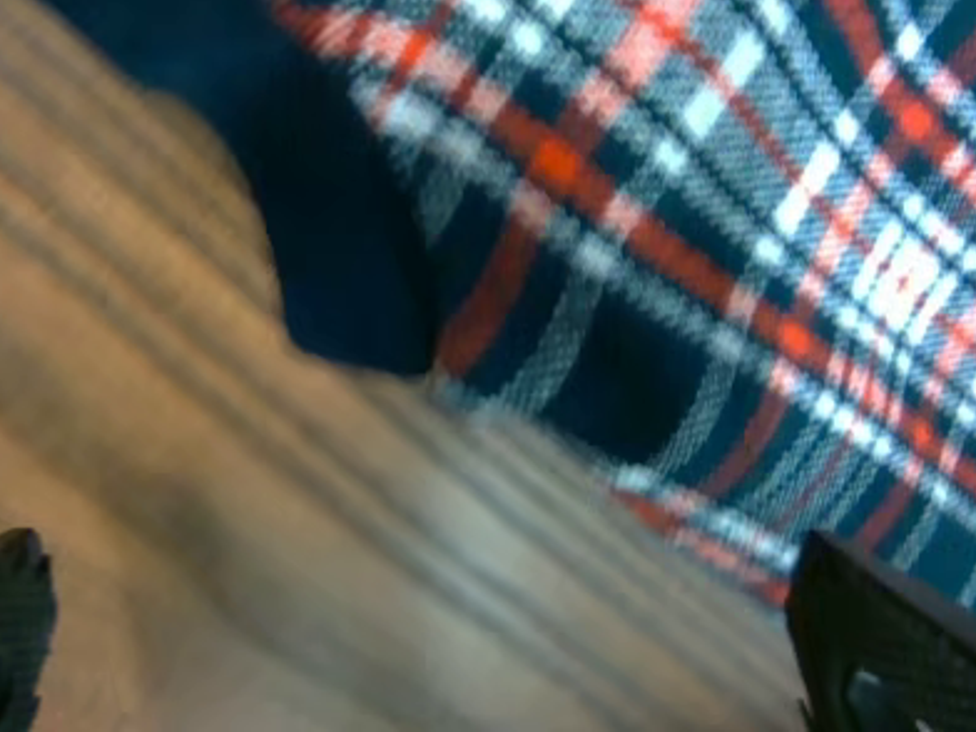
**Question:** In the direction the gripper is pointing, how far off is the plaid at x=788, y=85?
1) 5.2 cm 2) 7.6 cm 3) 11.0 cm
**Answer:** 1) 5.2 cm

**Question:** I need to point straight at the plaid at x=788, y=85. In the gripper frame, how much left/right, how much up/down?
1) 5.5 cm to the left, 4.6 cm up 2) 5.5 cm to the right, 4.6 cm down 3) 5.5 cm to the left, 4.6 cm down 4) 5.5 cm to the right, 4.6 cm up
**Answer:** 4) 5.5 cm to the right, 4.6 cm up

